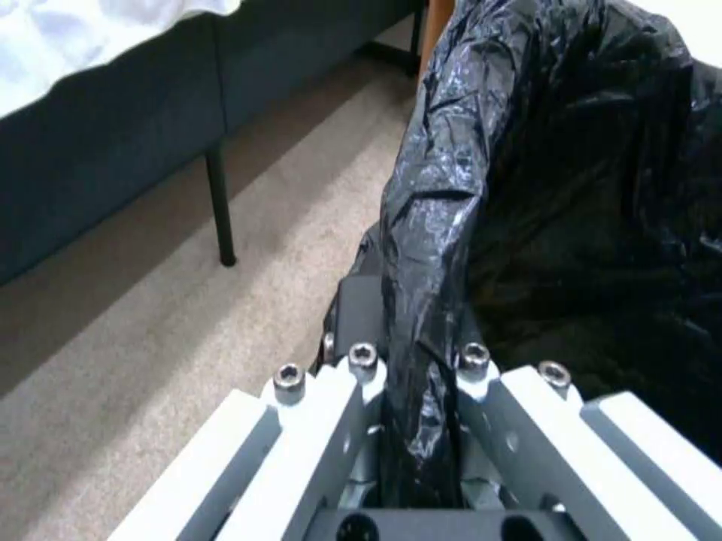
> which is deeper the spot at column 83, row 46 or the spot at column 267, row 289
spot at column 267, row 289
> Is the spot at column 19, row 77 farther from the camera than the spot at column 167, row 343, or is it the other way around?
spot at column 167, row 343
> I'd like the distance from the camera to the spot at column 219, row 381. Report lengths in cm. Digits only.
51.8
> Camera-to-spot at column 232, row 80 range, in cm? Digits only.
49.4
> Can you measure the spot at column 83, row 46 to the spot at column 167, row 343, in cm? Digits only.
35.2
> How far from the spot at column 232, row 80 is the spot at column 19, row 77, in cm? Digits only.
27.5
